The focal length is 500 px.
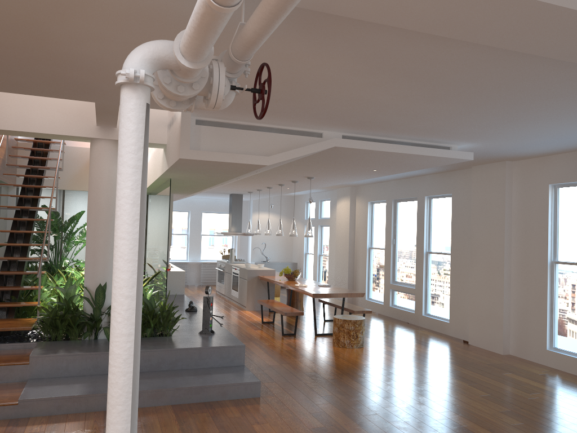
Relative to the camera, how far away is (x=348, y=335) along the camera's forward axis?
23.1 ft

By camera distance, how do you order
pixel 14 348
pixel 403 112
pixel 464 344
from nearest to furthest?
pixel 403 112 < pixel 14 348 < pixel 464 344

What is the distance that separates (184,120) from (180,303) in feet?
14.3

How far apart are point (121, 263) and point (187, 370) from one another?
3.68 metres

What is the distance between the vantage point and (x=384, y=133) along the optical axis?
5406 mm

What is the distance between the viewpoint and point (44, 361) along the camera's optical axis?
186 inches

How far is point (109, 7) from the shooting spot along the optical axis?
8.30ft

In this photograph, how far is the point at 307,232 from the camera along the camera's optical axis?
815 centimetres

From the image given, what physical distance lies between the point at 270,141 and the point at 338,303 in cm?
448

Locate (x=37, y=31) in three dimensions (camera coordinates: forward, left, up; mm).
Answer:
(2876, 1445, 1062)

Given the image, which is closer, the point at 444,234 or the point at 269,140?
the point at 269,140

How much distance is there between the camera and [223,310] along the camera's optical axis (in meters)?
10.1

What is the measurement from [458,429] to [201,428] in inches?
84.1

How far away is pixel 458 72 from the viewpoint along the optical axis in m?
3.35

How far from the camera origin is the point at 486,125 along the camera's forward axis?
4880 millimetres

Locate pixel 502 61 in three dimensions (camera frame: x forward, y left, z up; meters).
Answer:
(3.12, -1.34, 0.97)

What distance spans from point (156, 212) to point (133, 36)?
5.36 metres

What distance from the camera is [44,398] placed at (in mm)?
4190

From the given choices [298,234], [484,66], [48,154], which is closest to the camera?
[484,66]

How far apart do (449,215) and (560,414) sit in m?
4.30

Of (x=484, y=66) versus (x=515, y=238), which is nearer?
(x=484, y=66)

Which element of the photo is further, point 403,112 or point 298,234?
point 298,234

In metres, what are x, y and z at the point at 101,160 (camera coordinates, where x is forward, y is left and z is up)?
(5.54, 2.07, 0.62)
